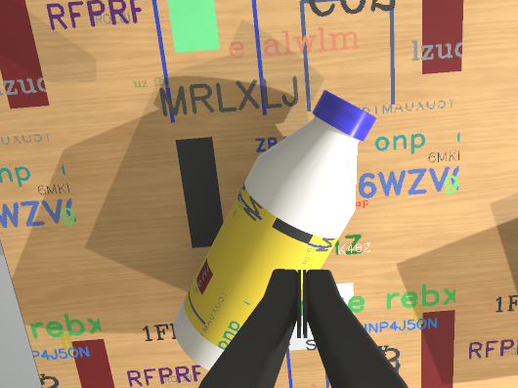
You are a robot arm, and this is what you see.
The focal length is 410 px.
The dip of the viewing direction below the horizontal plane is 71°.
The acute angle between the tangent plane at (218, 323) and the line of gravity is 70°.
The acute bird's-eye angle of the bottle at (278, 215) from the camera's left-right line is 63°.
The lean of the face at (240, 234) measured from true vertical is 45°.
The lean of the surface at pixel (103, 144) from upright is 90°.
